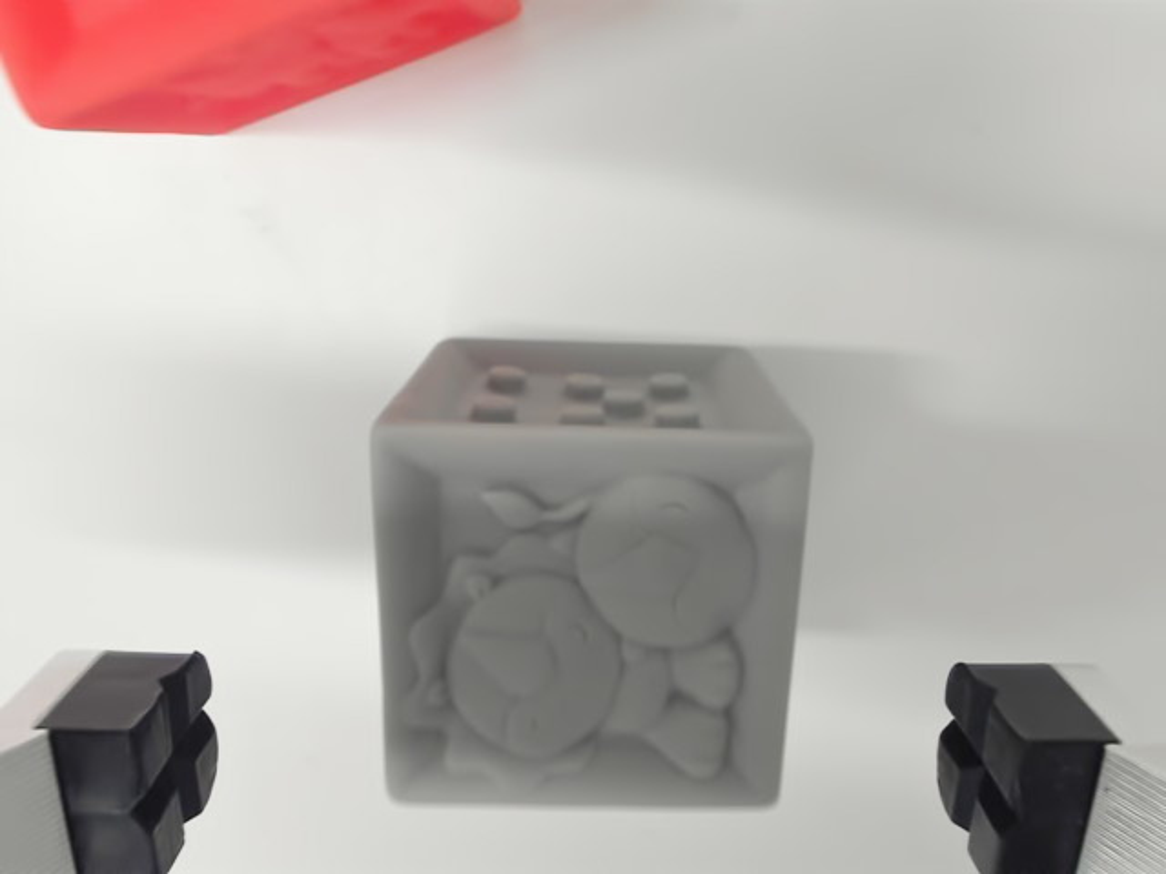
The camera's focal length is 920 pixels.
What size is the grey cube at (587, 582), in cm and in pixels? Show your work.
Actual size ≈ 7.5 cm
Endpoints: (583, 803), (593, 344)
Apparent size = √((593 − 583)² + (803 − 344)²) = 459 px
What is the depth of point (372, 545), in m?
0.172
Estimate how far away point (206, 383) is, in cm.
16.4
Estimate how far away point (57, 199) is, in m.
0.155
